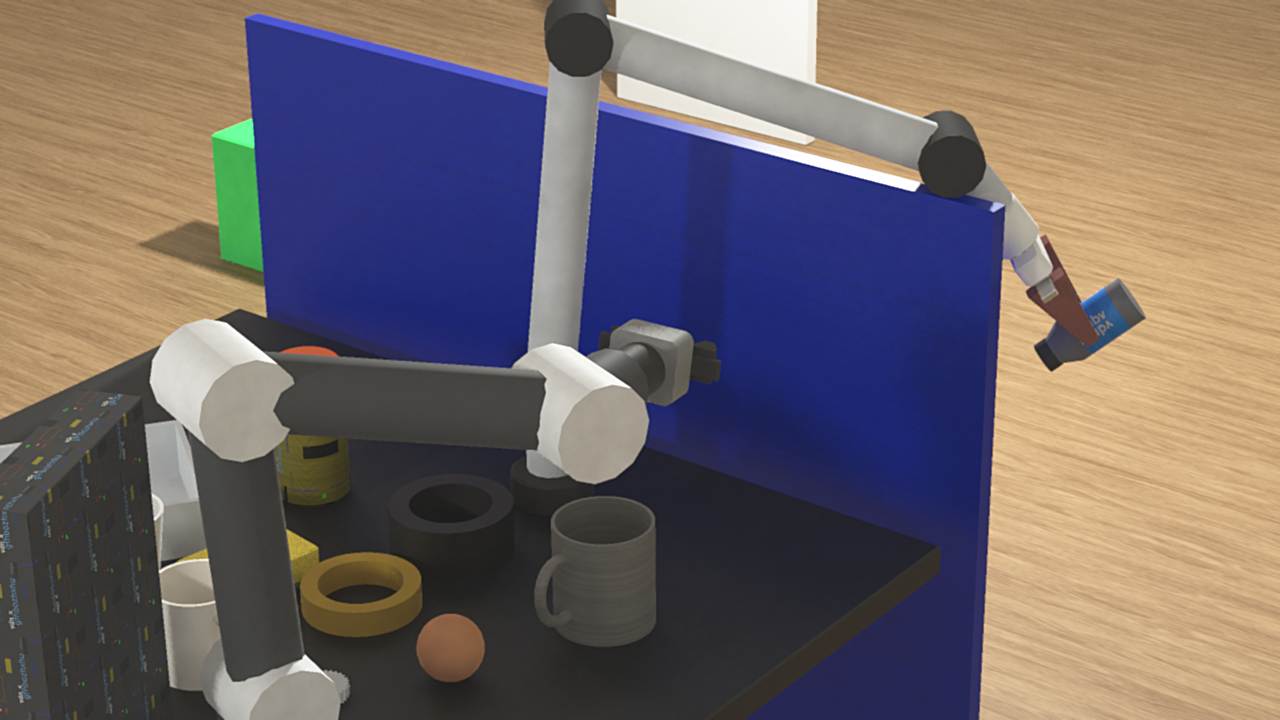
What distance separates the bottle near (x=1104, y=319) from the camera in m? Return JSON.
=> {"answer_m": 2.52}
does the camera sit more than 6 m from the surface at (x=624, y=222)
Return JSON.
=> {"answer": false}
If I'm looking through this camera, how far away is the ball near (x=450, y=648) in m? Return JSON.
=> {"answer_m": 2.28}
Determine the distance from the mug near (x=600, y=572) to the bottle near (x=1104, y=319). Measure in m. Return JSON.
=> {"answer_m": 0.54}
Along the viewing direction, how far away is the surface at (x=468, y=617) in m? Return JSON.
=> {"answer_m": 2.40}
